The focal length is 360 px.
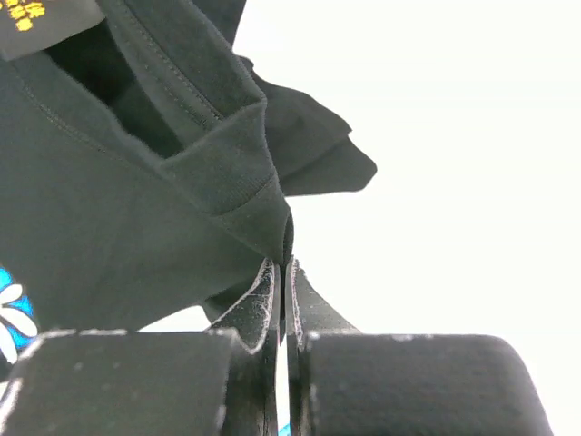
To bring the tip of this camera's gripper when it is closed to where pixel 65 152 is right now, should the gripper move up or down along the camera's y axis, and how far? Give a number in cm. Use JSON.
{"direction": "up", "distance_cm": 6.5}

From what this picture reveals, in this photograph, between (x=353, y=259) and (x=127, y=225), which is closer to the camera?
(x=127, y=225)

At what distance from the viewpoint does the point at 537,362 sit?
23.35 inches

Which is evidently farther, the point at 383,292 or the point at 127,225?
the point at 383,292

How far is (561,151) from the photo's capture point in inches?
19.00

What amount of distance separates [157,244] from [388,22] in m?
0.344

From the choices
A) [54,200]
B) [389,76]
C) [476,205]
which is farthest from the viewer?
[476,205]

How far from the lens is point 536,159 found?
1.687 ft

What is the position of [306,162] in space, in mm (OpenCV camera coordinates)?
(17, -56, 355)

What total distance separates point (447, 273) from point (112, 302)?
435 millimetres

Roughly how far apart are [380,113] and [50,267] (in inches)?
13.98

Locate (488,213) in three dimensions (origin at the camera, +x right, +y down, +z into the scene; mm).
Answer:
(296, -7, 522)

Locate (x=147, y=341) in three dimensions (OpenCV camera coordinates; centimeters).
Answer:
(-1.4, 1.2, 3.4)

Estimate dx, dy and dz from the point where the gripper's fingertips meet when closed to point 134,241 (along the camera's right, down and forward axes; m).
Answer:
(-0.107, -0.005, 0.102)

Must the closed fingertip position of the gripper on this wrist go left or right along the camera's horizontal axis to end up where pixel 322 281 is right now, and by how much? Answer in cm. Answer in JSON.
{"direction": "right", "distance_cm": 4.2}

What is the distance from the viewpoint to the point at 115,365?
33mm

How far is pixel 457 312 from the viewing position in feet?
1.641

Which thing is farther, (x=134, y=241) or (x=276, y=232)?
(x=134, y=241)

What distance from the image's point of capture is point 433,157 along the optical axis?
45.6cm

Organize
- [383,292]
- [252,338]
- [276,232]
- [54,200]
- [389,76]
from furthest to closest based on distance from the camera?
1. [383,292]
2. [389,76]
3. [54,200]
4. [276,232]
5. [252,338]

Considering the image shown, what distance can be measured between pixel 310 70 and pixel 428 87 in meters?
0.165

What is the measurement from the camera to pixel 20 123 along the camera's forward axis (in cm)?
22.9

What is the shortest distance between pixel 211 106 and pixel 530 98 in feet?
1.765

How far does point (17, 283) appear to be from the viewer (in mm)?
245

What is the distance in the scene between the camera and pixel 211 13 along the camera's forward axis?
308 mm

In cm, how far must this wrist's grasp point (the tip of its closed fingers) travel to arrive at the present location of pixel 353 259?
29.6

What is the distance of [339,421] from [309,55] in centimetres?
37.9
